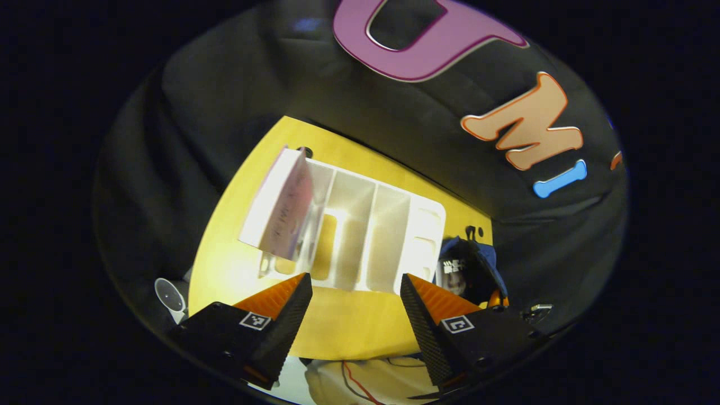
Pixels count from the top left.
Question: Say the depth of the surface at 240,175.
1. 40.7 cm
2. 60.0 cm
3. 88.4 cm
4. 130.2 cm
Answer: 1

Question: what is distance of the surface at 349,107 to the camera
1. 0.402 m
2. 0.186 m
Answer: 1

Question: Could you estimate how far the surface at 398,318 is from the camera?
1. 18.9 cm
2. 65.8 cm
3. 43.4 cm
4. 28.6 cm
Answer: 3

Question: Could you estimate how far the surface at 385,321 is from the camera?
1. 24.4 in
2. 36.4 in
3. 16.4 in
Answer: 3

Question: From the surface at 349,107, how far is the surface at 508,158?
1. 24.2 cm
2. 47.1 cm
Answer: 2

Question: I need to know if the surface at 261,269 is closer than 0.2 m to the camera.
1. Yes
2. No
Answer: 2

